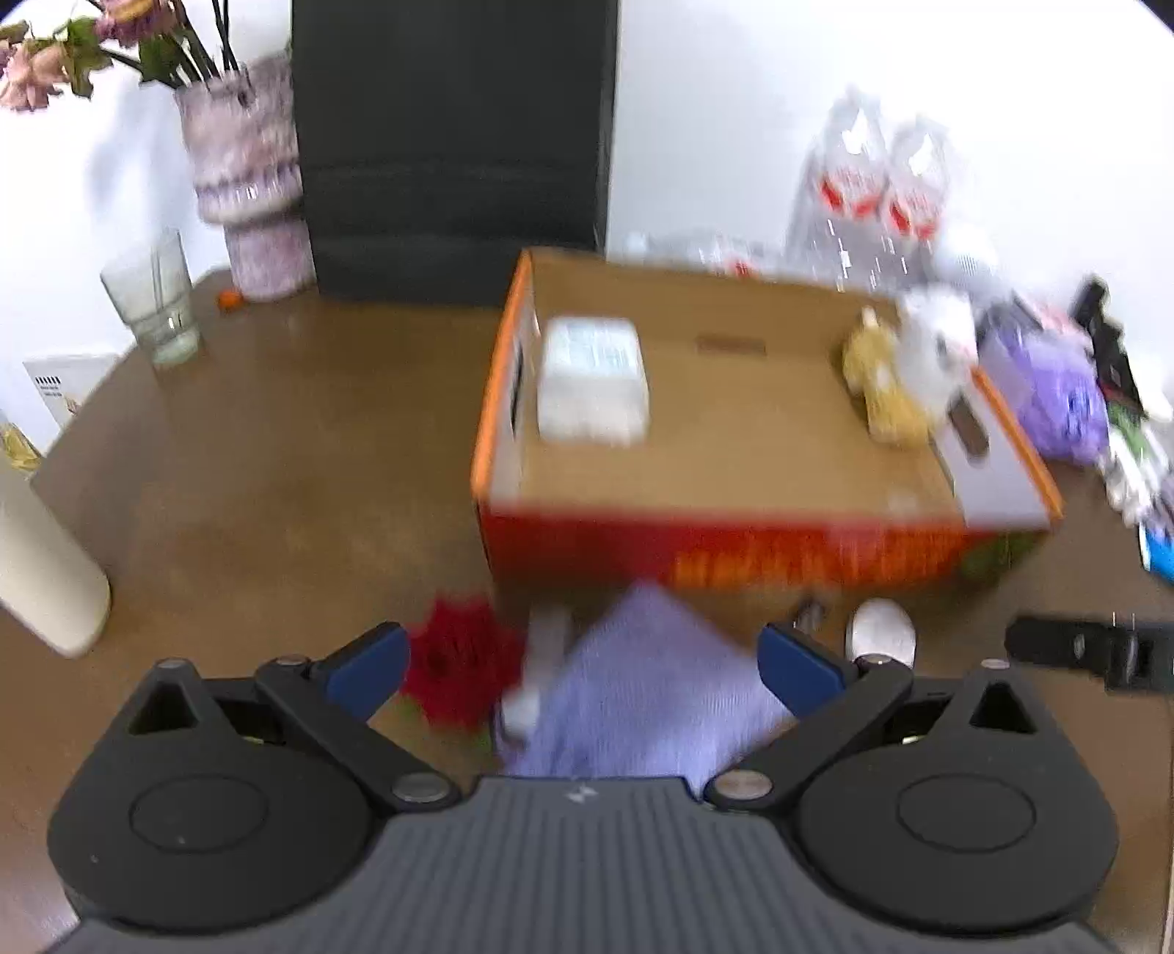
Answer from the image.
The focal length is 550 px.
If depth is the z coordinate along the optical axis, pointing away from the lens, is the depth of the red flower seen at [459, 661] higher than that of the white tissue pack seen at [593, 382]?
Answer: no
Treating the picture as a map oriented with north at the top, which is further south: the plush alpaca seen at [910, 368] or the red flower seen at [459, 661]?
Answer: the red flower
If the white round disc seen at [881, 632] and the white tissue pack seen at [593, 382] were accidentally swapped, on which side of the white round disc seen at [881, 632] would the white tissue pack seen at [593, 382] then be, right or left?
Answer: right
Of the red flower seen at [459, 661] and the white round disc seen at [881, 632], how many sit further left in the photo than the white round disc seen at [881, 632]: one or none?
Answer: one
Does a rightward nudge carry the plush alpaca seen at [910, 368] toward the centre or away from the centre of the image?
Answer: away from the centre
